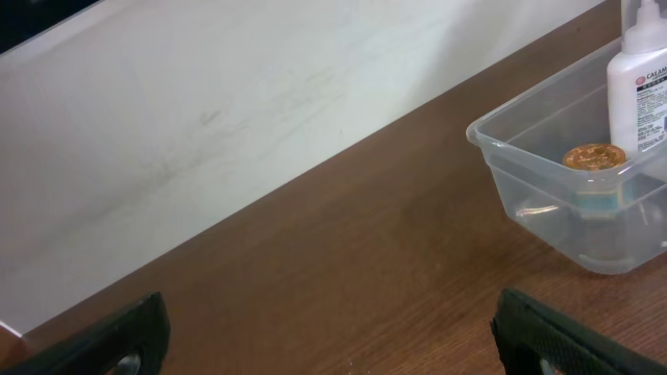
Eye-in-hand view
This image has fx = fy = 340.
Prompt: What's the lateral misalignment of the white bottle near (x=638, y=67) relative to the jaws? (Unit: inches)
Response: 9.3 in right

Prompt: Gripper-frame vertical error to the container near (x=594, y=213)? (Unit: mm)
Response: 34 mm down

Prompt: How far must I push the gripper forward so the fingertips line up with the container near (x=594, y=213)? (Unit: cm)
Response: 11.2 cm

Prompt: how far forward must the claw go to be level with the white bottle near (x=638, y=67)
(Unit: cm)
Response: 20.4 cm

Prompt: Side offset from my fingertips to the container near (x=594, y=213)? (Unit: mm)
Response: 164 mm right

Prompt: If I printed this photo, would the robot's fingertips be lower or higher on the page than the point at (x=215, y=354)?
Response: higher

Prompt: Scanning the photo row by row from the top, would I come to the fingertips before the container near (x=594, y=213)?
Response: no

